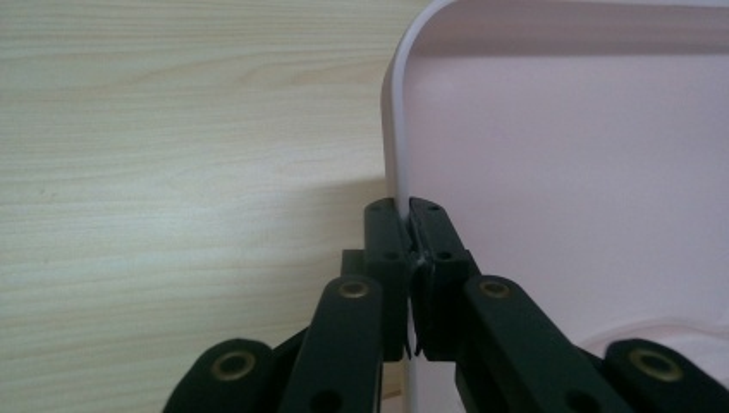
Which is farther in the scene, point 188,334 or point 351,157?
point 351,157

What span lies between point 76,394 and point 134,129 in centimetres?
15.4

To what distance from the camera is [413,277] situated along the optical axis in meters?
0.086

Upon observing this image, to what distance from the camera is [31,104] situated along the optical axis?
0.213 meters

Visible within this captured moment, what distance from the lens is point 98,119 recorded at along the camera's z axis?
0.726 ft

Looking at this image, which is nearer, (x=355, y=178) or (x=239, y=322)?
(x=239, y=322)

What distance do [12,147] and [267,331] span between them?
0.587ft

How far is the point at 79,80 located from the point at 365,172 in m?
0.182

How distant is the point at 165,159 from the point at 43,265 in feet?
0.288

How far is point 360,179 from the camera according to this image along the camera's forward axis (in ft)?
0.843

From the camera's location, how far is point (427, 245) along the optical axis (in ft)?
0.284

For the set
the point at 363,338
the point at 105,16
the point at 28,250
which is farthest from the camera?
the point at 105,16

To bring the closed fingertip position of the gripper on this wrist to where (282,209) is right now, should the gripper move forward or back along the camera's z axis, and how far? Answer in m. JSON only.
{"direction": "forward", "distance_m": 0.129}

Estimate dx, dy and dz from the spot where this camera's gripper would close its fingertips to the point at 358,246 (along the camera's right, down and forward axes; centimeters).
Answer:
(-1.4, 2.0, 13.8)

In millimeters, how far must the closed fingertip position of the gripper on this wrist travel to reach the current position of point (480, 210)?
76

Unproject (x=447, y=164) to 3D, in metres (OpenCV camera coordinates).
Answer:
(0.038, -0.019, 0.170)

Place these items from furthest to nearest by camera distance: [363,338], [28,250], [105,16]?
[105,16], [28,250], [363,338]

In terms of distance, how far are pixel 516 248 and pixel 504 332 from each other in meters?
0.127

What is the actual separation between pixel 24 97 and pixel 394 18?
0.238 metres

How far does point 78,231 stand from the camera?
0.213m

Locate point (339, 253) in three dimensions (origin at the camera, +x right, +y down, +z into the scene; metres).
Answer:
(-0.017, 0.031, 0.248)

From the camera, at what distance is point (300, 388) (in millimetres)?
51

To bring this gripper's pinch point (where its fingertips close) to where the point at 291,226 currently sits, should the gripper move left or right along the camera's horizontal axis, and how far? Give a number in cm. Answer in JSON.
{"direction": "left", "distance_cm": 5.7}

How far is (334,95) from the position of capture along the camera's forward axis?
10.16 inches

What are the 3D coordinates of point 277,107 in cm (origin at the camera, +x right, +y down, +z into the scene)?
(-5.8, -6.6, 24.8)

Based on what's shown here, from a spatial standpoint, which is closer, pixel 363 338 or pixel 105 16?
pixel 363 338

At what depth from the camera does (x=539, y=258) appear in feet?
0.592
